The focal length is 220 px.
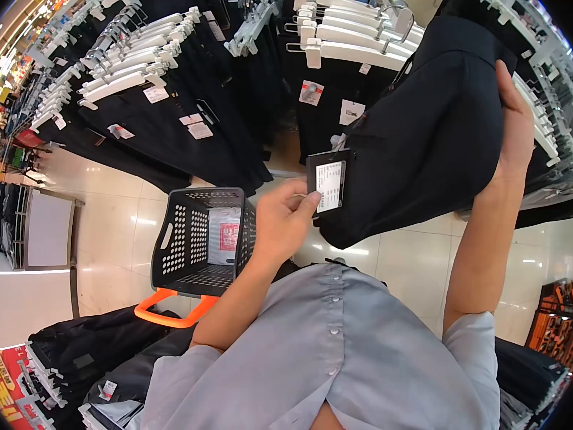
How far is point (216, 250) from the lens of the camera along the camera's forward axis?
1.286 meters

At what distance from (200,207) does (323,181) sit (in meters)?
1.105

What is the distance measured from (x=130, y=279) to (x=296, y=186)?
1884 mm

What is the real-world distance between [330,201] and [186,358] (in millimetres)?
315

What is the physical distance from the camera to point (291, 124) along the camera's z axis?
1.330m

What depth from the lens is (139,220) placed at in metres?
1.481

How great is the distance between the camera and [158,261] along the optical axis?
829 mm

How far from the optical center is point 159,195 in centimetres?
149.6

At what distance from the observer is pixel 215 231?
134.0 cm

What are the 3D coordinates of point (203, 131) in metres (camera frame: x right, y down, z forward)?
(-0.224, -0.228, 0.536)

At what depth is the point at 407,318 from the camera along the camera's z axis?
256 millimetres

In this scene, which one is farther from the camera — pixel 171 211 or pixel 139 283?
pixel 139 283

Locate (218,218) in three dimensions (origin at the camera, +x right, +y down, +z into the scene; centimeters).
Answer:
(-42.9, 2.4, 134.8)

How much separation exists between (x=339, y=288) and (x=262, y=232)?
18.5 cm

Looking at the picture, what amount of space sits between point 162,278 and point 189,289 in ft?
0.460

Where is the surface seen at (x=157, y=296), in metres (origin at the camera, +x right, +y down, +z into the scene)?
(-0.469, 0.301, 0.667)

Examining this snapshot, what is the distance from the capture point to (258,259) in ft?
0.886

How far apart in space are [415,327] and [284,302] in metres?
0.212

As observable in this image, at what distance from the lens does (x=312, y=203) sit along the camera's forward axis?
274 millimetres
